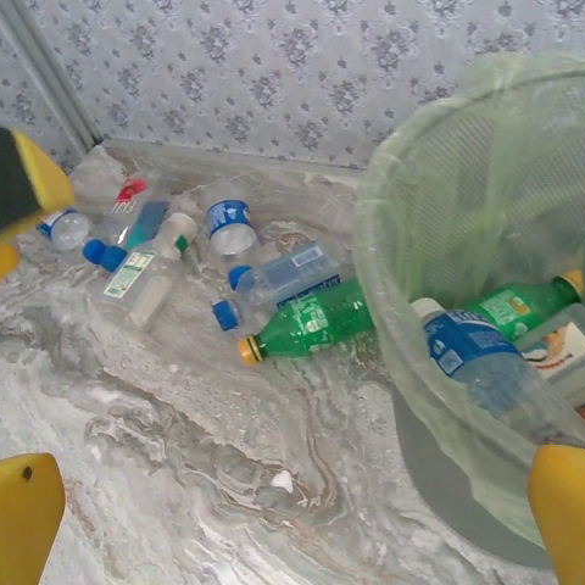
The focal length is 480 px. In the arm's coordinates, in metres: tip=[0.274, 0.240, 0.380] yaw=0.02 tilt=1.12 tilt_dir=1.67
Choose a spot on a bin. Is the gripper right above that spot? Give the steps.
Bin: pixel (386, 243)
Spot straight below the gripper: below the picture
Error right in the picture ≈ 0.035 m
Error up in the picture ≈ 0.135 m
Picture right, in the arm's axes = (cos(yaw), sin(yaw)) = (cos(0.02), sin(0.02)) = (1.000, 0.020)
Picture up, in the arm's axes = (-sin(yaw), cos(yaw)) = (-0.020, 1.000)
Move = error right × picture right + error up × picture up = 0.035 × (1.000, 0.020) + 0.135 × (-0.020, 1.000) = (0.032, 0.136) m
Target = tip + move = (0.274, 0.240) + (0.032, 0.136) = (0.306, 0.376) m
Distance to move = √(0.032² + 0.136²) = 0.140 m
Lined up (within 0.02 m)? 0.140 ≥ 0.02, so no
